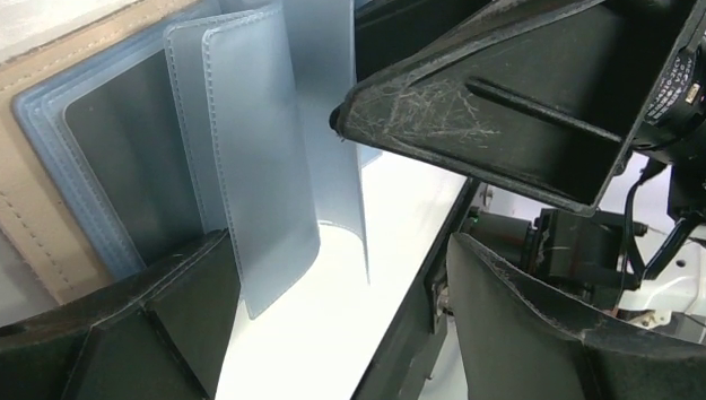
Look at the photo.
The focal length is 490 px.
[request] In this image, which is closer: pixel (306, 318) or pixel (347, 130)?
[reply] pixel (347, 130)
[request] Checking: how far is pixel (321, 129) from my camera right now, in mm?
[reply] 167
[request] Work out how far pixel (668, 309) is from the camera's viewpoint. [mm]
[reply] 384
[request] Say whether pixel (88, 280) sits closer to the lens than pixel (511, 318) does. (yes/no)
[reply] No.
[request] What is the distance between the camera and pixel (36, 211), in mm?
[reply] 111
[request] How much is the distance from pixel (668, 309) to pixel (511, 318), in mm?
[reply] 377
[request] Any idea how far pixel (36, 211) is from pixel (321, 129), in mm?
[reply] 87
